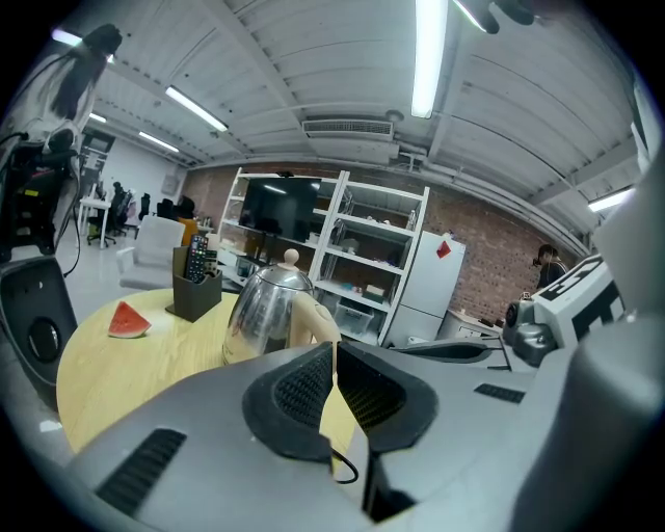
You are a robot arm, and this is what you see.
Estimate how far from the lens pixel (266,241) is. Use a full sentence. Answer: The camera's distance to pixel (266,241) comes out to 2.26 m.
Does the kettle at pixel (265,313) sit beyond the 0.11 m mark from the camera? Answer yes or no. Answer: Yes.
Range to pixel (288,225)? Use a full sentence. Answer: Seen from the camera, pixel (288,225) lies at a depth of 1.68 m.
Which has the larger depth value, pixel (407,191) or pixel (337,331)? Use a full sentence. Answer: Given pixel (407,191) and pixel (337,331), the farther one from the lens is pixel (407,191).
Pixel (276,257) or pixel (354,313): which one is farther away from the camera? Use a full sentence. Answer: Comparing pixel (354,313) and pixel (276,257), the more distant object is pixel (276,257).
